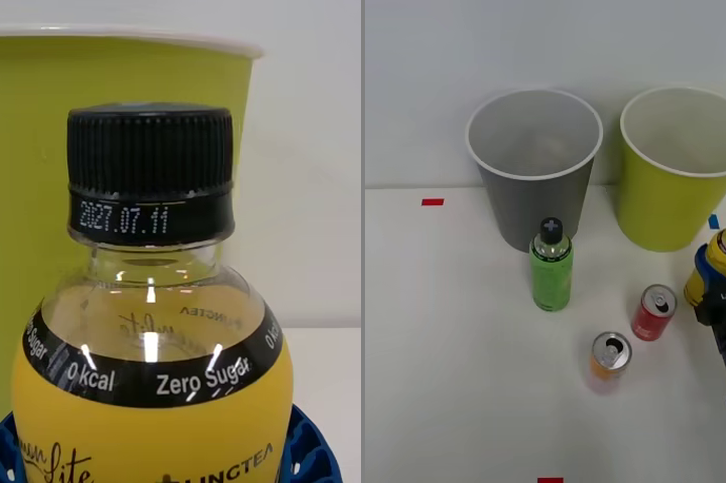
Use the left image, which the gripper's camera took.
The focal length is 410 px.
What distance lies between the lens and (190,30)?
308 millimetres

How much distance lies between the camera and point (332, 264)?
38.8 centimetres

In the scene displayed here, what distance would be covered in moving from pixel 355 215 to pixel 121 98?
0.28m

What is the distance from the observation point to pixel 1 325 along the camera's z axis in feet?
0.62

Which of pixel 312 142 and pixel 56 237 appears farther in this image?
pixel 312 142

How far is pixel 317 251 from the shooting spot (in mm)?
383

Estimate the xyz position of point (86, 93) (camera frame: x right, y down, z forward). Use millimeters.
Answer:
(-33, -51, 144)

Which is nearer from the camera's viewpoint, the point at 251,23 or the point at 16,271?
the point at 16,271

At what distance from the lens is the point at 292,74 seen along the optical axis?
32.5 centimetres

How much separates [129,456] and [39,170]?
0.343ft

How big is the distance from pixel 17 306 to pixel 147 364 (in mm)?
98

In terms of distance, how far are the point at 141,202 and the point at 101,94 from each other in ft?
0.18

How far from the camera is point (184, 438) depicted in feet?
0.35

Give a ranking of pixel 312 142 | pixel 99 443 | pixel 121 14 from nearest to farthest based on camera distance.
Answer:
pixel 99 443, pixel 121 14, pixel 312 142

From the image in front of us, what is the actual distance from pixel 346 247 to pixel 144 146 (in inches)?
12.51

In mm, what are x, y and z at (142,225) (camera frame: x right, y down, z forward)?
(-11, -4, 115)

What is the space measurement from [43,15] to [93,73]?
199 mm

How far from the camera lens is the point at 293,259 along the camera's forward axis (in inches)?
15.12

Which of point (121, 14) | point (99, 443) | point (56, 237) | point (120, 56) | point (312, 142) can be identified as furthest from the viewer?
point (312, 142)

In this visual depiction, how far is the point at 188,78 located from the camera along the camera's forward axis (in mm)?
159

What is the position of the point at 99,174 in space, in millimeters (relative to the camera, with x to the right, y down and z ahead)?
(-23, -18, 115)

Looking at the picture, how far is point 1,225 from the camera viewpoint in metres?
0.17
